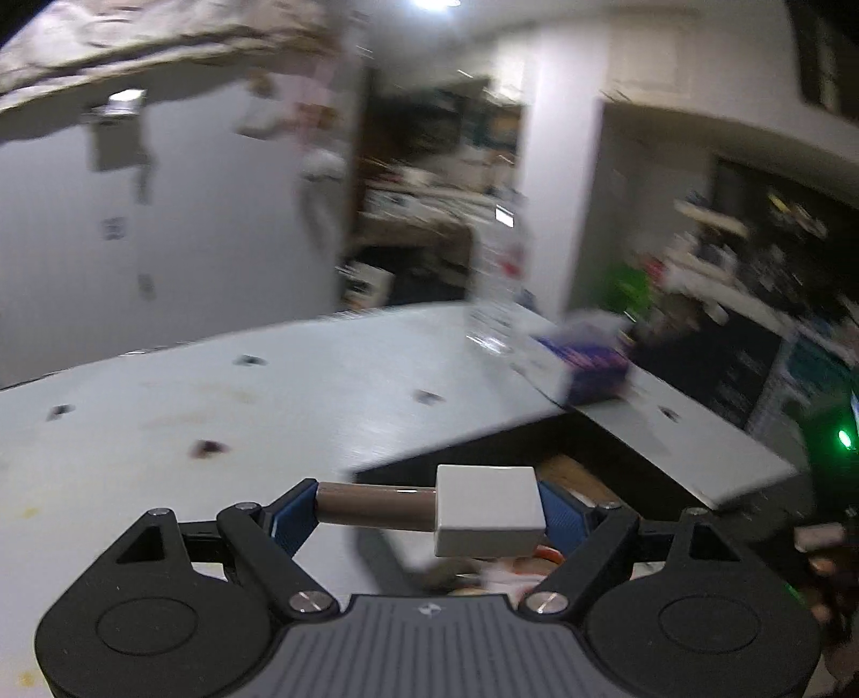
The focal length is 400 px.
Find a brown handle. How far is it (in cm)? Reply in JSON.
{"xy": [375, 504], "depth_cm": 12.7}
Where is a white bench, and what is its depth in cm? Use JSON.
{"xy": [269, 408], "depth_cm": 37.6}
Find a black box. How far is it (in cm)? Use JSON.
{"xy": [483, 450], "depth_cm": 27.4}
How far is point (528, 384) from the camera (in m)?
0.485
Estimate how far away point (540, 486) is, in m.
0.132
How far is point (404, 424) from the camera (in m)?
0.382
